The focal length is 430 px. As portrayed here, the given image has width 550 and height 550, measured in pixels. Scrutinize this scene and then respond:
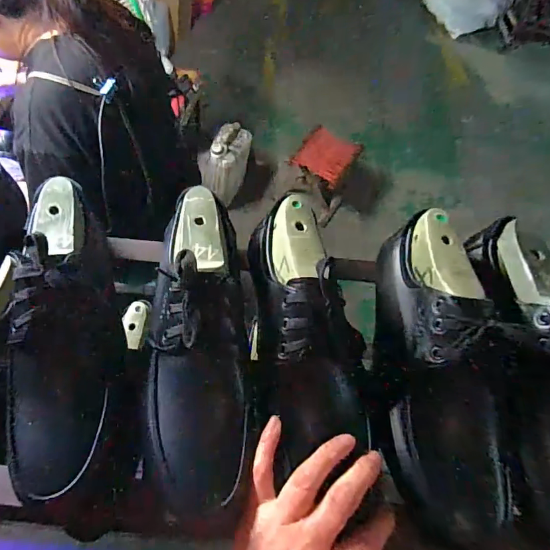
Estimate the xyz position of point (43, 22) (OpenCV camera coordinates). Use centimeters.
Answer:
(-37.6, -41.3, 61.9)

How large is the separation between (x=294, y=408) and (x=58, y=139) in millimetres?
558

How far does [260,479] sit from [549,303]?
271 mm

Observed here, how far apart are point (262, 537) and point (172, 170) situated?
70.4 centimetres

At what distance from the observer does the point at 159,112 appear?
0.80 m

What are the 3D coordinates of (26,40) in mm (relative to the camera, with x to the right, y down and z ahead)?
(-410, -388, 627)

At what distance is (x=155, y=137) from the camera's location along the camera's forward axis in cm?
80.2

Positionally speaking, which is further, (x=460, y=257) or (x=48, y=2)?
(x=48, y=2)

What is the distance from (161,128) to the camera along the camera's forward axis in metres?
0.81

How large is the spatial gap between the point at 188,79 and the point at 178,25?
108.2 cm

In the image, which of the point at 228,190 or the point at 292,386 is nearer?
the point at 292,386

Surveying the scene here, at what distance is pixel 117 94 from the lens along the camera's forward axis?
689 mm

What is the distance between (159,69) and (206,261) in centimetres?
58.8

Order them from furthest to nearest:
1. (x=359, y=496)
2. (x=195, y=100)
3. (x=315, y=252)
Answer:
1. (x=195, y=100)
2. (x=315, y=252)
3. (x=359, y=496)

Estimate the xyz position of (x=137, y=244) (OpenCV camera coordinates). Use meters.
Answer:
(-0.147, -0.033, 0.441)

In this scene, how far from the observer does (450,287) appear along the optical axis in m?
0.39

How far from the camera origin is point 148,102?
2.500ft

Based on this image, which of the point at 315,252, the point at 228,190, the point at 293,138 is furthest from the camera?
the point at 293,138

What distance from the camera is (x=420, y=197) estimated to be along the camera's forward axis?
1.97 m

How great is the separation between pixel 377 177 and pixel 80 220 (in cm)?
181.7

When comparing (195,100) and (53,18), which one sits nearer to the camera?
(53,18)

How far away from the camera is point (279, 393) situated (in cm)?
39.0

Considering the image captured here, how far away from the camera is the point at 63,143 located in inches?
25.56
